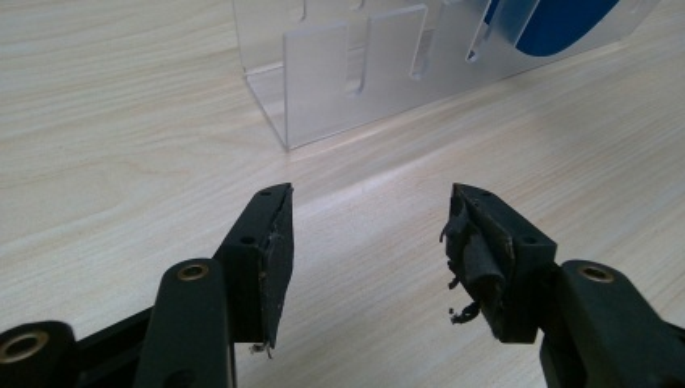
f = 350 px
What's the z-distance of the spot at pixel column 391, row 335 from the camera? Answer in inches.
Approx. 5.5 in.

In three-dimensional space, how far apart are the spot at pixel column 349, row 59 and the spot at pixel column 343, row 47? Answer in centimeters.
Approx. 2.7 cm.

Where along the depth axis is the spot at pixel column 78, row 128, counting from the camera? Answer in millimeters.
Approx. 178 mm.

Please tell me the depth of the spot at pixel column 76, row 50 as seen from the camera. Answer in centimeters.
Approx. 20.7 cm.

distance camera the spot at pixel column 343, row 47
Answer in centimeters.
Approx. 14.3 cm.

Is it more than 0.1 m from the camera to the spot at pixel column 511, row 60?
Yes.

